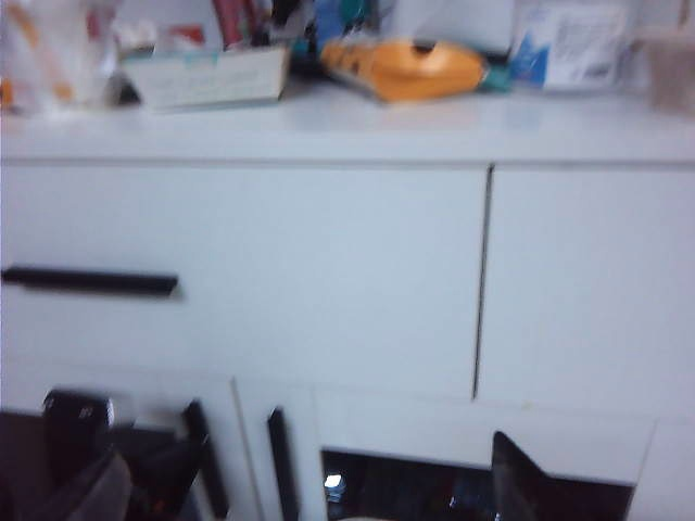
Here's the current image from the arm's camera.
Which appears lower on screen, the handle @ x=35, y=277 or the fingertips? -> The fingertips.
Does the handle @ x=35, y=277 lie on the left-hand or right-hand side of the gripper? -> Left.
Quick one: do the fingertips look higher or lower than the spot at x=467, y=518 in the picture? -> Higher.
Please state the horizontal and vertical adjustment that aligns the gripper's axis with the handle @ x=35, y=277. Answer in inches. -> Left: 9.4 inches; down: 5.0 inches.
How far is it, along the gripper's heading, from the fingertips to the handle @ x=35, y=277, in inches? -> Around 9.7 inches.
